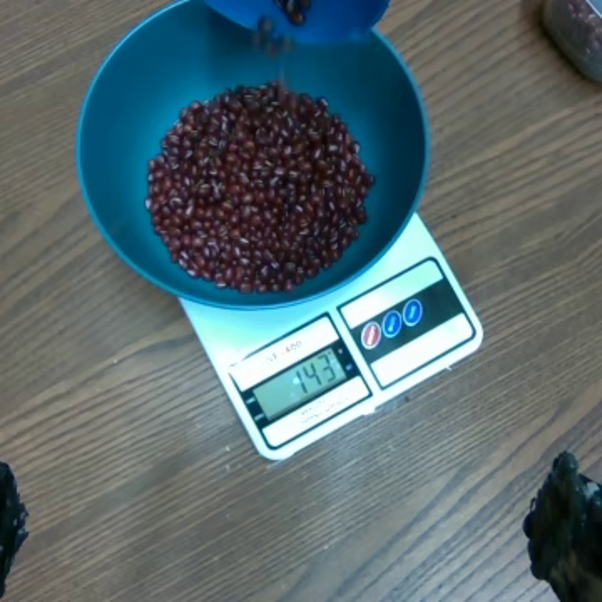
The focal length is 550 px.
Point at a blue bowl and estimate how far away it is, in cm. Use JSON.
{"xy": [186, 57], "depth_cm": 30.0}
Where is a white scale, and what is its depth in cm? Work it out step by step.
Position in the image: (320, 358)
Edge pixels: (224, 384), (450, 271)
Size in the image = √((450 − 224)² + (384 − 271)²) = 253 px
Physical size ≈ 15.2 cm
Depth = focal length × physical size / size in the image = 550 × 15.2 / 253 = 33.0 cm
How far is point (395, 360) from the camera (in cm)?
32.4
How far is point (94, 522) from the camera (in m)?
0.317
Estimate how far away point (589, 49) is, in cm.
34.9
